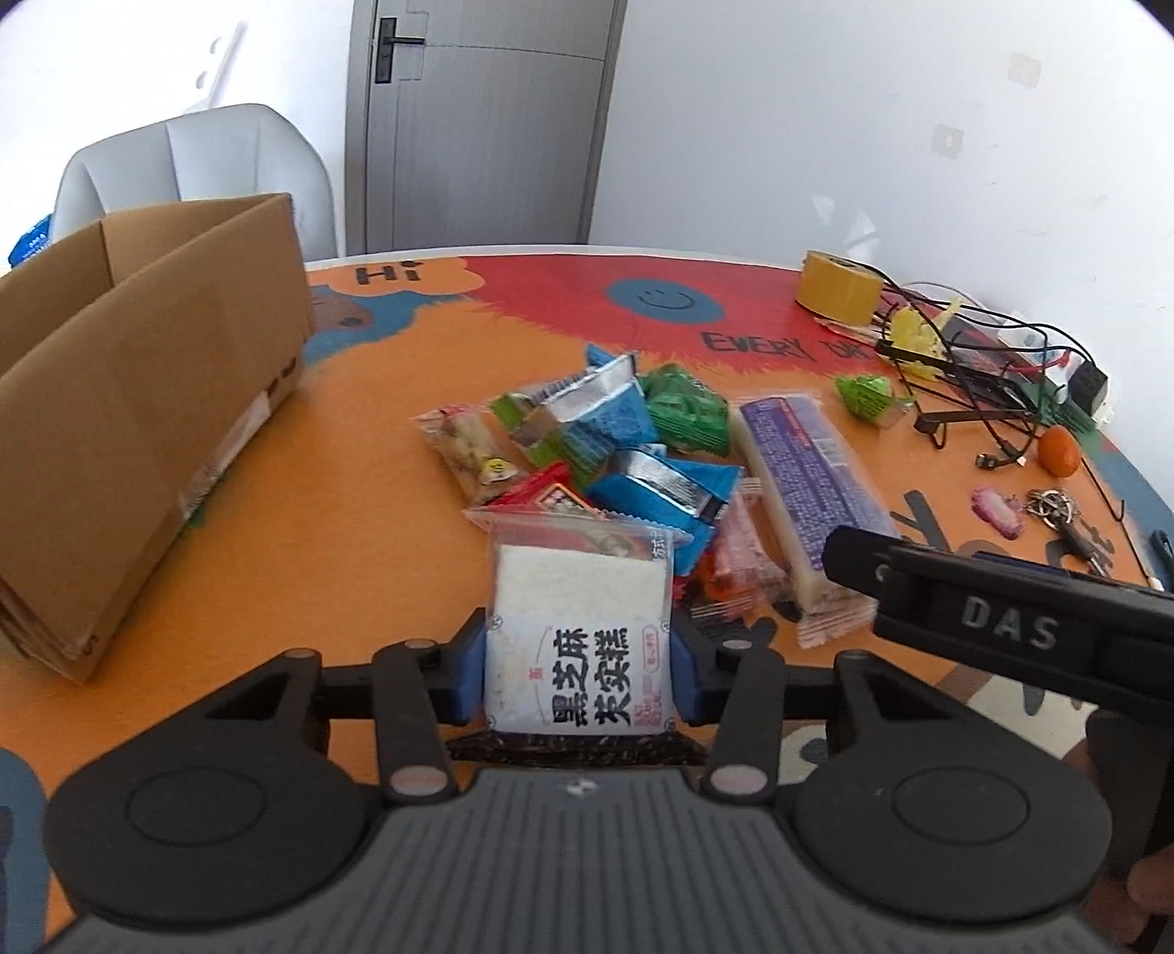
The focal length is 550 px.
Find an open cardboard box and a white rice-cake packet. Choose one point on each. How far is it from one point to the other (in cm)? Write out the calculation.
Open cardboard box: at (139, 396), depth ≈ 12.7 cm
White rice-cake packet: at (579, 624), depth ≈ 12.7 cm
Gap in the image plane ≈ 14.9 cm
Depth gap = 12.7 − 12.7 = 0.0 cm
Total distance = √(gap in the image plane² + depth gap²) = √(14.9² + 0.0²) = 14.9 cm
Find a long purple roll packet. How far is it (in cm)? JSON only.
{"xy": [807, 483], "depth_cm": 20.5}
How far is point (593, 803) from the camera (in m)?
0.056
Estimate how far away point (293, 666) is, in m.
0.086
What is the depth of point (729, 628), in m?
0.180
